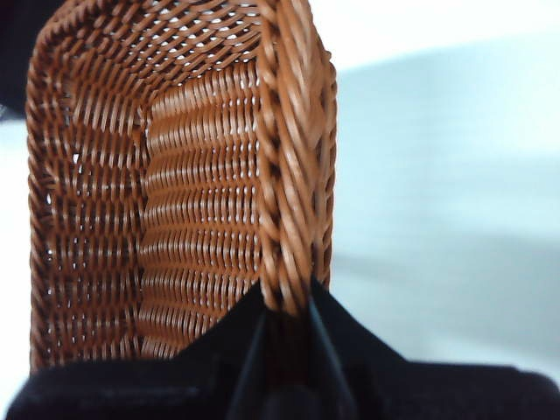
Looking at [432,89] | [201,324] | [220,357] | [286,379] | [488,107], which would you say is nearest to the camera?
[220,357]

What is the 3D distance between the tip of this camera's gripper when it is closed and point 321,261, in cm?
1.9

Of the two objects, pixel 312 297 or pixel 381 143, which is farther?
pixel 381 143

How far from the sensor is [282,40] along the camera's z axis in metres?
0.111

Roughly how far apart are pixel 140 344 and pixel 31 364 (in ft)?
0.189

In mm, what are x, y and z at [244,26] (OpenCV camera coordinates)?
(-21, -89, 194)

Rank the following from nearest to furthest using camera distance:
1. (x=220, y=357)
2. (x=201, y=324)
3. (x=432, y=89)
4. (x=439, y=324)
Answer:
(x=220, y=357) → (x=201, y=324) → (x=439, y=324) → (x=432, y=89)

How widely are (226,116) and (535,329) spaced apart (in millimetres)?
206

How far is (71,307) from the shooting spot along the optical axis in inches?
8.93

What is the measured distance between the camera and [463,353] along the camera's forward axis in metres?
0.234

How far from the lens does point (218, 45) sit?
0.208m

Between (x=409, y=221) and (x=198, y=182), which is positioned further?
(x=409, y=221)

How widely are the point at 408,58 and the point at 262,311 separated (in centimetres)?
28.1

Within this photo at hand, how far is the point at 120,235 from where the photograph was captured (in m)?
0.248

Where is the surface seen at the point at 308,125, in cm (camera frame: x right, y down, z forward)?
(0.6, -2.3, 11.0)

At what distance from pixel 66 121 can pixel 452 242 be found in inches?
9.77

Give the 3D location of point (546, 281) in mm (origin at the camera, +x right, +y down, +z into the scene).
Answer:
(146, 41, 223)

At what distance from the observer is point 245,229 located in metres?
0.198

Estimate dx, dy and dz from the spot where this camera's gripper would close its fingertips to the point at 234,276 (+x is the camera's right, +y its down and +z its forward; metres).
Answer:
(-0.028, 0.005, 0.077)

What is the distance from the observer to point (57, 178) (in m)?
0.226

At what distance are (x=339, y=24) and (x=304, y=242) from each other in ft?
1.058

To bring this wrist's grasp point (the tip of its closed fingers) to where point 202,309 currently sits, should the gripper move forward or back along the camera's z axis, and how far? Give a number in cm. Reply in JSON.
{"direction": "forward", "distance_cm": 8.9}

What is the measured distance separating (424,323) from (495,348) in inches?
1.60

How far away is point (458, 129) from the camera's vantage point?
27.8cm

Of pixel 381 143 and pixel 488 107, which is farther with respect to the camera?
pixel 381 143

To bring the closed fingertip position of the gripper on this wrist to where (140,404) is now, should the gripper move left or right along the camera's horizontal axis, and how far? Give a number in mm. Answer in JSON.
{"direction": "left", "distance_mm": 21}

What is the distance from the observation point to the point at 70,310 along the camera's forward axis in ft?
0.744
